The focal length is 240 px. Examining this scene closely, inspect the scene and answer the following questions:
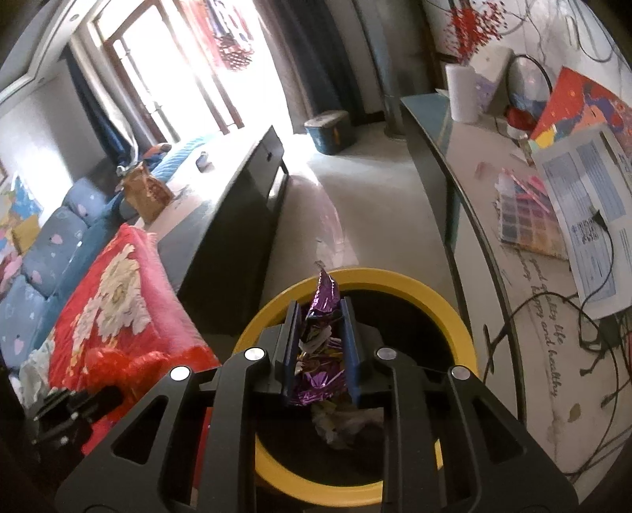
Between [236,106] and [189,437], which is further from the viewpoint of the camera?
[236,106]

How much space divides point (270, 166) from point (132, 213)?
134.8 centimetres

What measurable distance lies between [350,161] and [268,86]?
5.070ft

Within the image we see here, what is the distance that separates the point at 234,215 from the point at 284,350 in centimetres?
85.2

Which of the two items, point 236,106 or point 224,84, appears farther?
point 236,106

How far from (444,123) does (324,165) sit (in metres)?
1.018

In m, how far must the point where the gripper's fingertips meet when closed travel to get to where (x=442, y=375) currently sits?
0.075

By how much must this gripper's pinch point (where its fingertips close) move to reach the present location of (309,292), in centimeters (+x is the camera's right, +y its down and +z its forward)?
(-0.9, 1.5, 17.3)

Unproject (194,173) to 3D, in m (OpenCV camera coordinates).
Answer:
(-0.644, -0.414, 1.134)

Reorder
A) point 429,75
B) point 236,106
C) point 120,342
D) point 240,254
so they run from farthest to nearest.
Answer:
point 236,106 > point 429,75 > point 240,254 > point 120,342

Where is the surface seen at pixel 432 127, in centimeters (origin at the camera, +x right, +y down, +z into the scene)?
(36.9, -39.1, 63.5)

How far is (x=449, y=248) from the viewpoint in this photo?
667 mm

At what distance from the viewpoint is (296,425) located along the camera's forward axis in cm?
30.1

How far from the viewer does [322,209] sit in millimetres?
1264

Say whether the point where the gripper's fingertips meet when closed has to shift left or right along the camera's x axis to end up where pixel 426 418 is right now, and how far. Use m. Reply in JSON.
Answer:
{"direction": "right", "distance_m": 0.028}

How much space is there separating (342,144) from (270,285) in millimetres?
1115

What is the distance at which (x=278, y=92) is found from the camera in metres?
2.106

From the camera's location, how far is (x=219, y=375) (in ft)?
0.217

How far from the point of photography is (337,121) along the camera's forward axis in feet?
4.836

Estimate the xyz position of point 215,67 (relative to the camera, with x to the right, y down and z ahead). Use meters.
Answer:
(-0.949, -1.743, 1.675)

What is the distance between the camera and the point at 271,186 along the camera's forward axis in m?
1.267

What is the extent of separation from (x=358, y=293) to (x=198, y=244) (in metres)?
0.534

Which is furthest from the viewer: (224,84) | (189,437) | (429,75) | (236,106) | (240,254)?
(236,106)

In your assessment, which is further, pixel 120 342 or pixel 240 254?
pixel 240 254

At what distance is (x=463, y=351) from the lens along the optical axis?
18.9cm

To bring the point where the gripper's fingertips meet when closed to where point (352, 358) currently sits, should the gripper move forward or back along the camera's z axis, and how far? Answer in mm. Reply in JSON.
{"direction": "back", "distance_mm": 52}

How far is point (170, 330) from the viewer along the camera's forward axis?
0.285m
